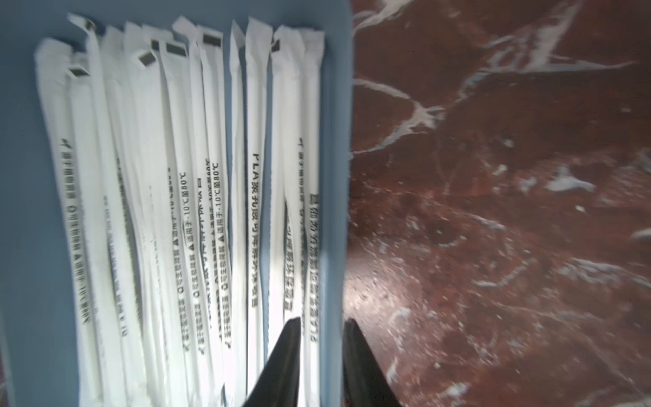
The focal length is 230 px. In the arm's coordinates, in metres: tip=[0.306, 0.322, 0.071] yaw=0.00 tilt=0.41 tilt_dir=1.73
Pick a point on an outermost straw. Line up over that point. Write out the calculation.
Outermost straw: pixel (311, 246)
Spot straight below the gripper: (327, 278)
Gap right in the image ≈ -0.010 m
Gap up in the image ≈ 0.020 m
Image right, in the arm's axes = (cos(yaw), sin(yaw)) = (cos(0.00), sin(0.00)) = (1.000, 0.000)
Image up, in the arm's axes = (-sin(yaw), cos(yaw)) = (0.000, 1.000)
Move = gap right × image right + gap up × image up = -0.010 × (1.000, 0.000) + 0.020 × (0.000, 1.000) = (-0.010, 0.020) m
Goal = tip + move = (0.306, 0.322) + (-0.010, 0.020) = (0.296, 0.342) m
Length of the move = √((-0.010)² + 0.020²) = 0.022 m
Lined up already (within 0.02 m)? 0.022 ≥ 0.02, so no
